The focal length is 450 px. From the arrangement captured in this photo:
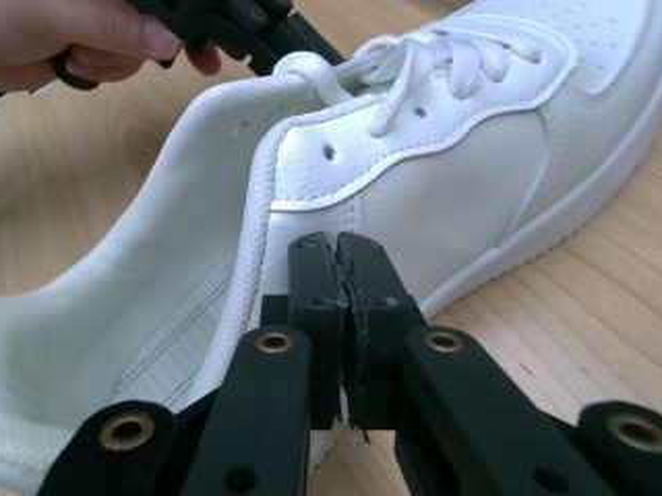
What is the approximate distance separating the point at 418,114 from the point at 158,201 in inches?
3.27

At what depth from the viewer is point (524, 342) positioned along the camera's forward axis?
6.38 inches

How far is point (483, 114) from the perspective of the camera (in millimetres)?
136

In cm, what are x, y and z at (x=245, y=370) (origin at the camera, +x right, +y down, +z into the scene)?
(-1.2, 1.8, 6.4)

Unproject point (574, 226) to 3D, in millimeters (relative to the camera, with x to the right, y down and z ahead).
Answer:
(90, -8, 174)

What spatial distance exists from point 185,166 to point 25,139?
28.9 cm

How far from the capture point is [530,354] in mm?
159

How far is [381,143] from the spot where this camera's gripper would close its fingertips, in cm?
4.3

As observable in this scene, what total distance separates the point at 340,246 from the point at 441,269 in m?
0.052

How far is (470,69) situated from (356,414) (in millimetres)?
107

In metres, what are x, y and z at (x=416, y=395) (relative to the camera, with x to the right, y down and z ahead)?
(0.012, 0.022, 0.067)

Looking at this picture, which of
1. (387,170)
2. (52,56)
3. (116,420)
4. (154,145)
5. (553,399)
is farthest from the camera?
(154,145)

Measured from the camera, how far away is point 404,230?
0.417 feet

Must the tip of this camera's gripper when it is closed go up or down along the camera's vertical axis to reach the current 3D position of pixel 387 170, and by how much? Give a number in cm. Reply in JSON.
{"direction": "up", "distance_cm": 3.0}

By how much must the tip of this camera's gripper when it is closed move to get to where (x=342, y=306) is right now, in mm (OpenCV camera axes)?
(2, 2, -33)

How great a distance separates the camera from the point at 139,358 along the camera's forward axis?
0.160 m

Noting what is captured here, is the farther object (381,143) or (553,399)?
(553,399)

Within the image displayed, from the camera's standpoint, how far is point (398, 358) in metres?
0.075

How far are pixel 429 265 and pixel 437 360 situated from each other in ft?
0.240

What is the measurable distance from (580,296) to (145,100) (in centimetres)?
29.9

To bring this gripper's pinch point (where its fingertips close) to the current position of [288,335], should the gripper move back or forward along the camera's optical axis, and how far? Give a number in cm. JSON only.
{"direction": "back", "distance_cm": 4.1}

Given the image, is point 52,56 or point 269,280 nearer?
point 269,280

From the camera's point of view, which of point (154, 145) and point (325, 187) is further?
point (154, 145)

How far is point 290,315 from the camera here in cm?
7.8

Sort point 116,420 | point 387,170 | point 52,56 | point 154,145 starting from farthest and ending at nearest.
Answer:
point 154,145 → point 52,56 → point 387,170 → point 116,420

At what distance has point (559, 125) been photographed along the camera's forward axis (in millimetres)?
145

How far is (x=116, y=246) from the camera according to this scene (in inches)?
5.50
